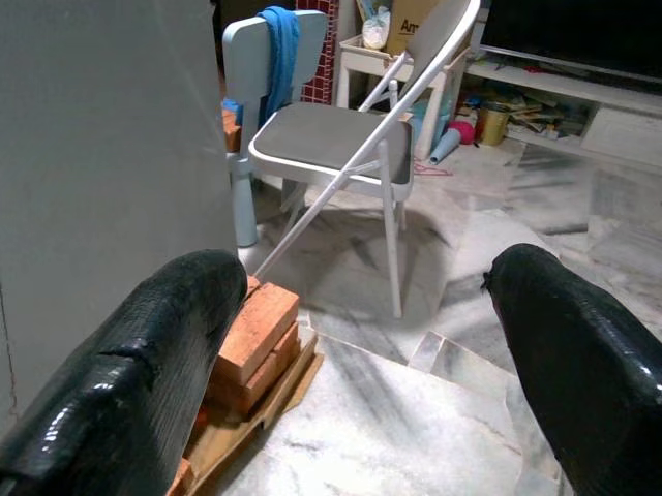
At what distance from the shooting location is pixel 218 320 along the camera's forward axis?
0.285ft

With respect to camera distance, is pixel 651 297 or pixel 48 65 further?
pixel 651 297

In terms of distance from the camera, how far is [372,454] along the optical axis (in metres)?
0.822

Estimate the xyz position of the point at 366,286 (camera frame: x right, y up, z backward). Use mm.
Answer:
(98, -121, -1172)

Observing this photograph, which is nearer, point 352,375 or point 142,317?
point 142,317

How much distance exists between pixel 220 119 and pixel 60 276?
1.034 ft

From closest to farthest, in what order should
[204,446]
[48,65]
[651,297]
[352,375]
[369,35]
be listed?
[48,65] < [204,446] < [352,375] < [651,297] < [369,35]

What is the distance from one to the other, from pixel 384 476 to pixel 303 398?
0.221 meters

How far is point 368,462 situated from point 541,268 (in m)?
0.838

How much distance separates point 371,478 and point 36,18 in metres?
0.833

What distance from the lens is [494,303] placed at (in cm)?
10.2

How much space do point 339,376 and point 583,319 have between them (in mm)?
923

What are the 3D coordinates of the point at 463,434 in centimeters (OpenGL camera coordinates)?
(27.4, -39.6, -86.4)

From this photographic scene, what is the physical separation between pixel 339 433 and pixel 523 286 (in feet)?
2.778

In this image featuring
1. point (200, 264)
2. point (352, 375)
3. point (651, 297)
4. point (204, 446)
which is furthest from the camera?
point (651, 297)

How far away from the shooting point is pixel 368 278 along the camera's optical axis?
1.197m

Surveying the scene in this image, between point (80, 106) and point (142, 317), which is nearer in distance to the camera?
point (142, 317)

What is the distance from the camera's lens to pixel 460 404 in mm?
916

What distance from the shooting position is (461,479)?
31.40 inches

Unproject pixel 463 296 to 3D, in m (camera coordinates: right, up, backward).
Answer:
(0.372, -0.148, -1.175)

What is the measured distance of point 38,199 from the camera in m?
0.369

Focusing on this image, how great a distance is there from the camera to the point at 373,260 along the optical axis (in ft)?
4.122

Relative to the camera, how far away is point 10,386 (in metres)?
0.385
